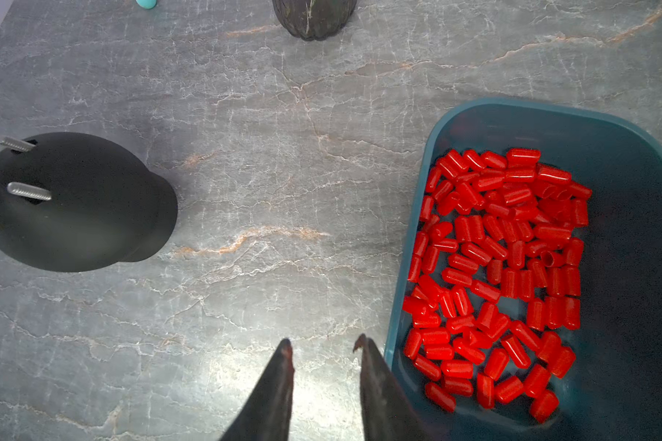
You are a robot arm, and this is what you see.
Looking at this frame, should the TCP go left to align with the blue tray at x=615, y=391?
No.
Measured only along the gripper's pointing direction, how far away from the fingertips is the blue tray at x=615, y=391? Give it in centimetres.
4.1cm.
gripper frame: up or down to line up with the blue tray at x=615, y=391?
Down.
